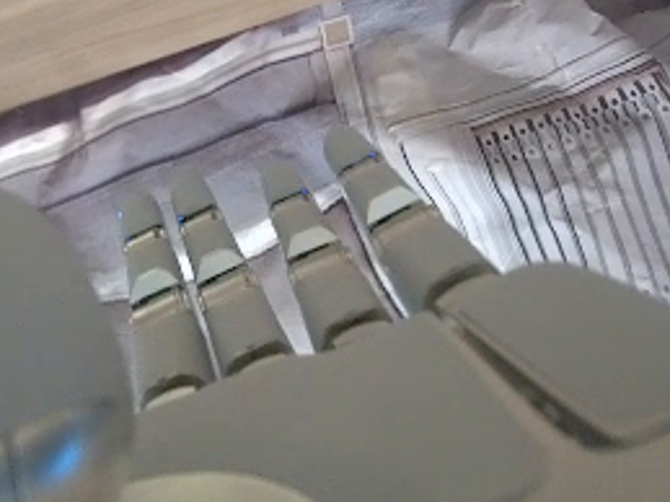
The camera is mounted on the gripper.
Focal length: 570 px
1. How far away from the viewer does pixel column 363, row 3 sit?
[A] 540mm
[B] 360mm
[A] 540mm
2. Between pixel column 580, row 73 and pixel column 91, row 192, which is nearer the lens?
[A] pixel column 91, row 192
[B] pixel column 580, row 73
[B] pixel column 580, row 73
3. Less than 1300mm between the lens and pixel column 332, row 45?
[A] Yes
[B] No
[A] Yes
